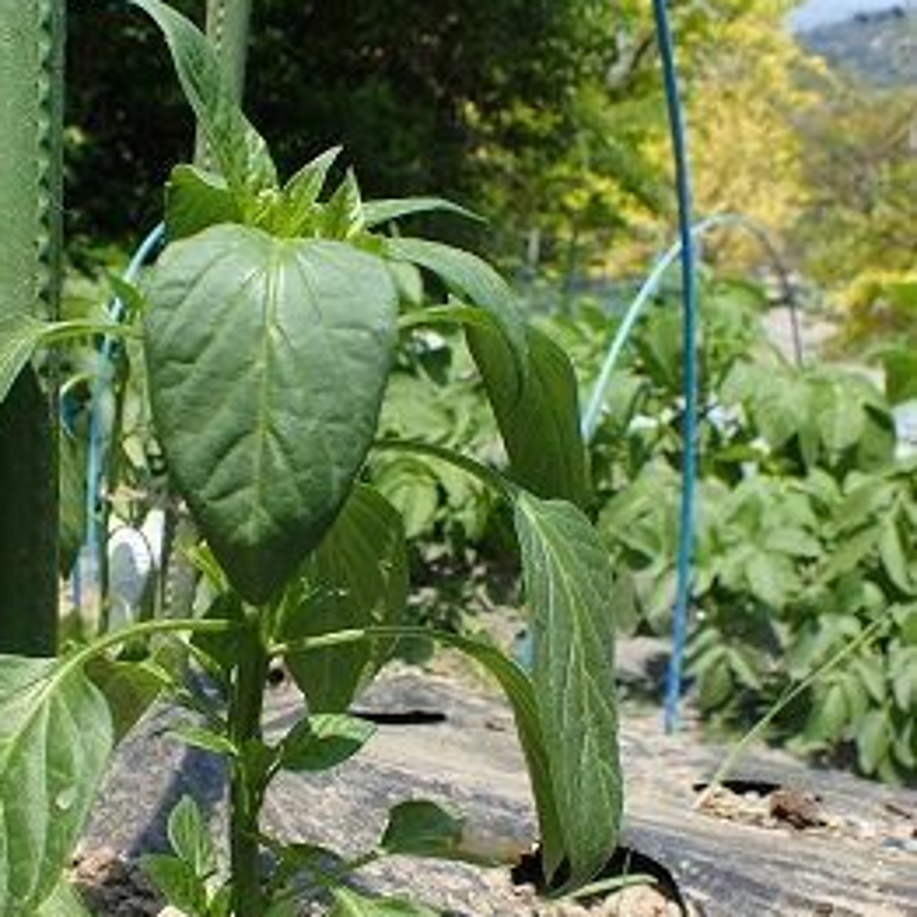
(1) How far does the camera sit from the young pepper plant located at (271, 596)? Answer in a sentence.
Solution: The distance from the camera to the young pepper plant located at (271, 596) comes out to 62.7 cm.
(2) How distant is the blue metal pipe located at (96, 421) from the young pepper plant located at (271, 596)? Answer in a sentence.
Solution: Measured point to point, the young pepper plant located at (271, 596) and the blue metal pipe located at (96, 421) are 85.2 cm apart.
